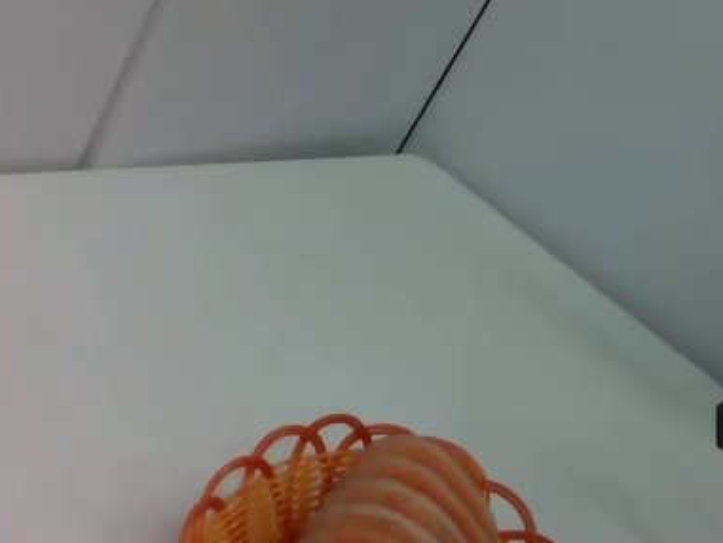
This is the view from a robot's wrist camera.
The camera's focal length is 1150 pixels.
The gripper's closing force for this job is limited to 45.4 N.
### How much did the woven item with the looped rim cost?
The photo can't tell me what it cost.

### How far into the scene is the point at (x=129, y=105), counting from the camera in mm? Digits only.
630

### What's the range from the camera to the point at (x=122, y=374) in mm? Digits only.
477

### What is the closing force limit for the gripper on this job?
The closing force limit is 45.4 N.

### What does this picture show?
A pale tabletop against plain light walls, with an orange woven basket and a rounded, striped orange object at the bottom edge.

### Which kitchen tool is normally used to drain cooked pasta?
A colander

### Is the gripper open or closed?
I can't tell, because the gripper's fingers aren't clearly visible in this photo.

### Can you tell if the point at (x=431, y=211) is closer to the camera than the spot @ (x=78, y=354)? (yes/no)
no

